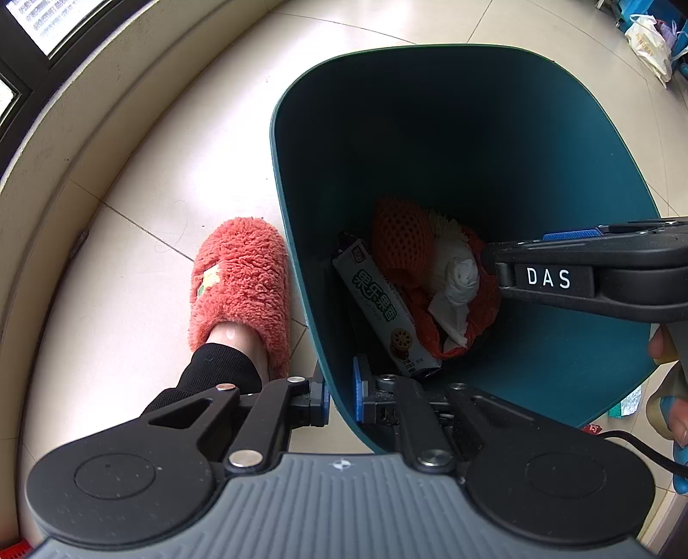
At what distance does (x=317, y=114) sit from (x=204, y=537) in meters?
0.193

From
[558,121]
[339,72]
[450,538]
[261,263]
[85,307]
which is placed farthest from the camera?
[85,307]

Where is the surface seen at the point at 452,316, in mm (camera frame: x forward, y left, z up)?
(354, -127, -32)

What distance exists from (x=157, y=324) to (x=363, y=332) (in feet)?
1.014

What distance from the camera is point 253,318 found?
34.1 centimetres

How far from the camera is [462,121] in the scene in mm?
226

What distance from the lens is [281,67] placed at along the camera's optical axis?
0.531 metres

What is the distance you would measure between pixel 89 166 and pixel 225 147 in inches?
10.77

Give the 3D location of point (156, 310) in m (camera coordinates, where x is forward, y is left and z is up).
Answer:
(0.436, 0.282, -0.033)

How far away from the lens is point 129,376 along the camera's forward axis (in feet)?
1.366

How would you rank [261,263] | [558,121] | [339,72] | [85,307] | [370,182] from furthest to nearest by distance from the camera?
[85,307] > [261,263] > [370,182] > [558,121] > [339,72]

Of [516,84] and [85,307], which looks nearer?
[516,84]

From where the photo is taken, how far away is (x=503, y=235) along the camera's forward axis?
1.120 ft

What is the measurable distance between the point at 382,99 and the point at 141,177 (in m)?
0.509

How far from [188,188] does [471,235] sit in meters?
0.441

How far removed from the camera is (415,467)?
0.057 meters

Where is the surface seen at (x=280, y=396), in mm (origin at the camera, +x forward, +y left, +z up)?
(88, 17, -31)

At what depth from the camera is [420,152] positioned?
10.63 inches

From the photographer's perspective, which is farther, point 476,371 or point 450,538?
point 476,371

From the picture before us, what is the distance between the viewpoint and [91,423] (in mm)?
400

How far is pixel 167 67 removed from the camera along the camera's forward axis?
46.3cm

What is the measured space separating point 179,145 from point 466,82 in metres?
0.518

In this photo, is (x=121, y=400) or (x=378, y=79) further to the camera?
(x=121, y=400)
